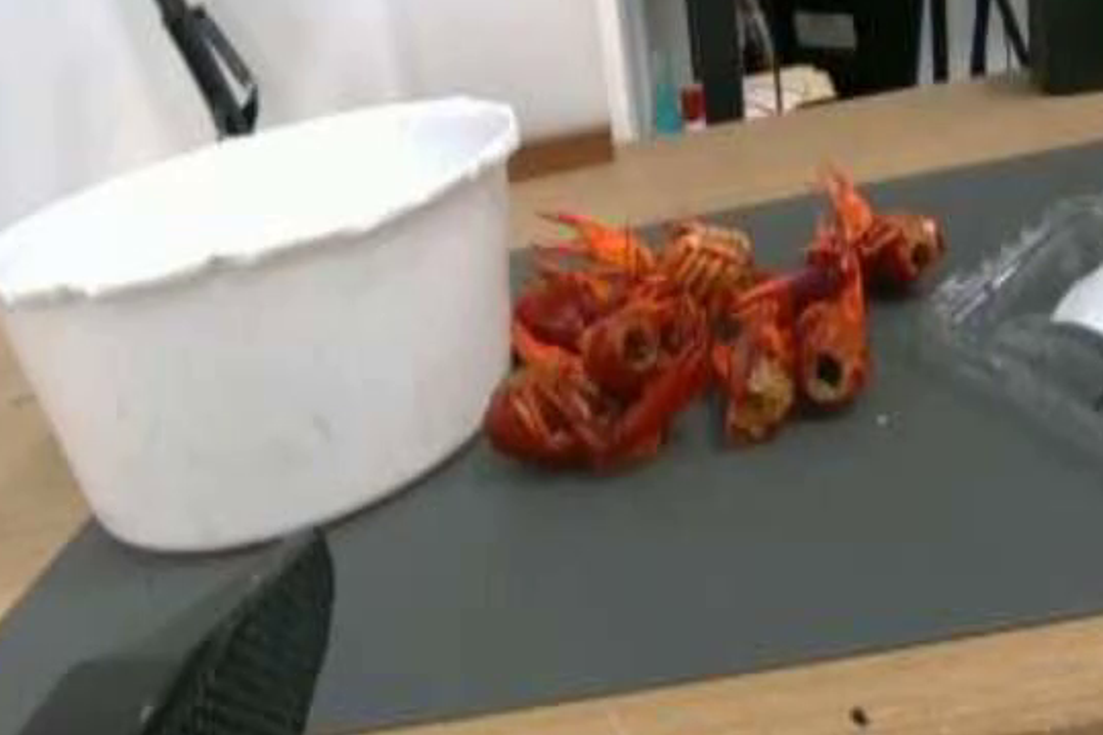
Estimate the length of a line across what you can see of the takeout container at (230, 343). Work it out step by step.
Real size ≈ 17.9 cm
Endpoints: (39, 399), (507, 264)
Size in the image = √((507 - 39)² + (399 - 264)²) = 487 px
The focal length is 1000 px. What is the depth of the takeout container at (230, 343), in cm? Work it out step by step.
Distance from the camera = focal length · real size / size in the image = 1000 · 17.9 / 487 = 36.8 cm
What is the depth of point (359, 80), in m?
0.852
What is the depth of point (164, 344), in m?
0.337
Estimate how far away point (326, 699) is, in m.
0.299
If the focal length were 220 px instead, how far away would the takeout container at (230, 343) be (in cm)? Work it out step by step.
Distance from the camera = focal length · real size / size in the image = 220 · 17.9 / 487 = 8.1 cm
